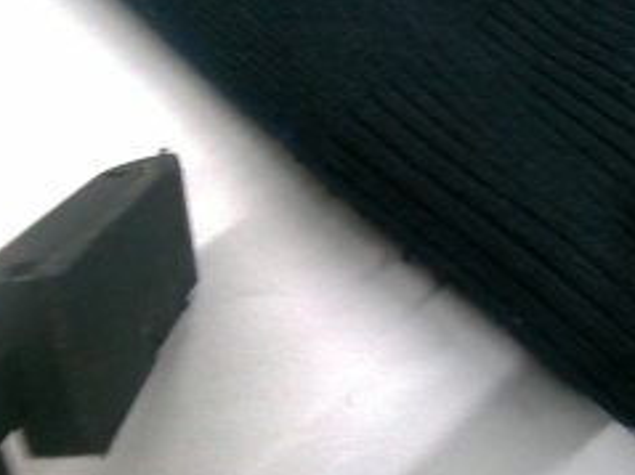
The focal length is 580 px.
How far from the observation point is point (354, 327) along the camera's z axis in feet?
0.365

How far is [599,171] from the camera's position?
115 mm

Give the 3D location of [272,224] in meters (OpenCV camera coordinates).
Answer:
(-0.008, -0.003, 0.115)

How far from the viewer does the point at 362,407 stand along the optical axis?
0.105 m

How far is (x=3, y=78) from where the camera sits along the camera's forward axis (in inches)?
4.96

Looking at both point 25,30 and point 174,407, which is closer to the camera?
point 174,407

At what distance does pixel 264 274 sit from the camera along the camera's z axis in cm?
11.4

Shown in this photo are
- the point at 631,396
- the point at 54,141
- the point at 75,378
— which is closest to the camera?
the point at 75,378

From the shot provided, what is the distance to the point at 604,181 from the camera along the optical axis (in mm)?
114

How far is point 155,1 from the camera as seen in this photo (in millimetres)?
124

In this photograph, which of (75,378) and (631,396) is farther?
(631,396)

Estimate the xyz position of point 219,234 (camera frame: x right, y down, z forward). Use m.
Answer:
(-0.018, -0.001, 0.113)

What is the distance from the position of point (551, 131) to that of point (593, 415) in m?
0.058

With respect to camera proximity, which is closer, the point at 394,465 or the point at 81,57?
the point at 394,465

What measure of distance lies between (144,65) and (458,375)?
0.089 meters

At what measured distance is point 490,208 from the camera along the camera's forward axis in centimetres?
11.2

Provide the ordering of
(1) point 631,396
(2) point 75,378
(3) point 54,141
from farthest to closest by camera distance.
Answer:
(3) point 54,141 → (1) point 631,396 → (2) point 75,378

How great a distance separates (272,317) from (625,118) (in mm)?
85

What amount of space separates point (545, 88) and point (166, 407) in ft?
0.328

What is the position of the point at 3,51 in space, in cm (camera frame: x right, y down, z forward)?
(-6.4, -3.9, 12.8)

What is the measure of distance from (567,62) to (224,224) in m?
0.084

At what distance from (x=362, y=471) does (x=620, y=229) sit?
0.226 feet

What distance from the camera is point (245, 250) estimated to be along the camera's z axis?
115mm
